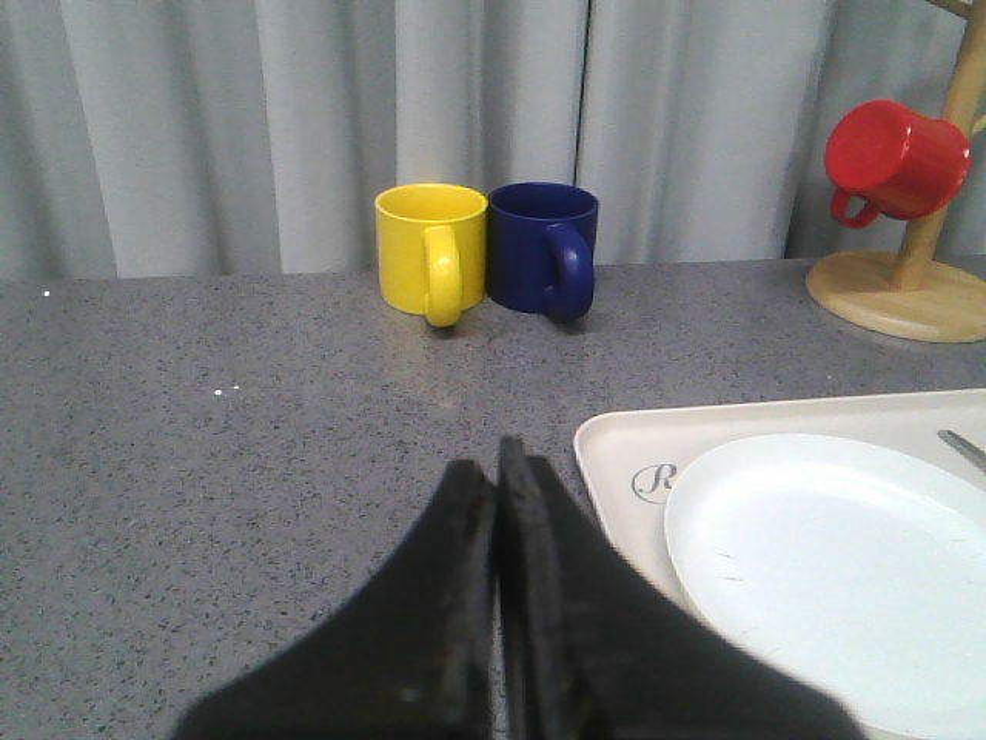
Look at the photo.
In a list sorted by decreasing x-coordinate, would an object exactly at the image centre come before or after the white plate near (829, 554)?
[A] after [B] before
A
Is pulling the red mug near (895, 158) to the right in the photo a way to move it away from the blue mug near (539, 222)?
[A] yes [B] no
A
